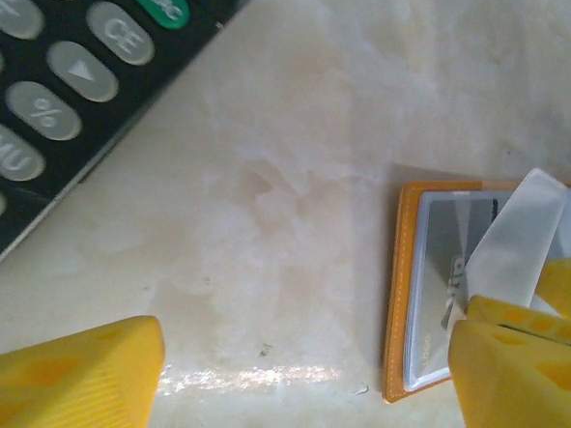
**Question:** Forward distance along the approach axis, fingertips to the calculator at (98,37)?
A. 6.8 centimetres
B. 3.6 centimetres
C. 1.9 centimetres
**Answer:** B

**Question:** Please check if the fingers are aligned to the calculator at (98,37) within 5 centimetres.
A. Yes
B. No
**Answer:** B

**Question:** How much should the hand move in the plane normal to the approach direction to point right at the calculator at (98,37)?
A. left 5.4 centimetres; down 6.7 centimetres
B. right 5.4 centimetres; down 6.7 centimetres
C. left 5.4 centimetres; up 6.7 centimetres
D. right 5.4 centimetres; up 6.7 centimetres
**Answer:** C

